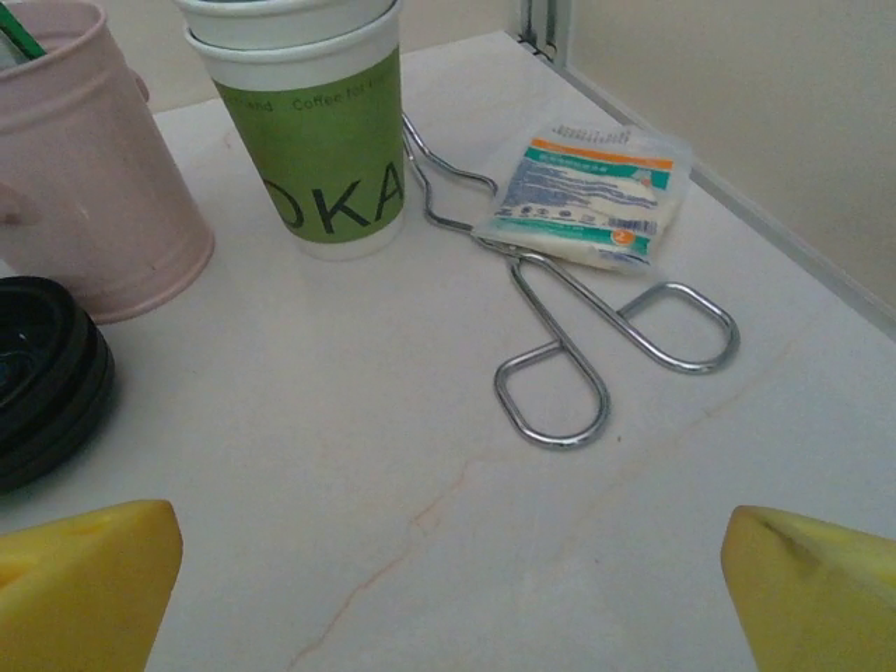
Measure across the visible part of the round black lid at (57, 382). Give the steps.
Actual size: about 7.3 cm
Endpoints: (57, 283), (57, 466)
Size in the image = 466 - 283 = 183 px
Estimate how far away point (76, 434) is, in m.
0.206
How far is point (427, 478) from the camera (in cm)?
20.1
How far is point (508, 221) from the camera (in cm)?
27.1
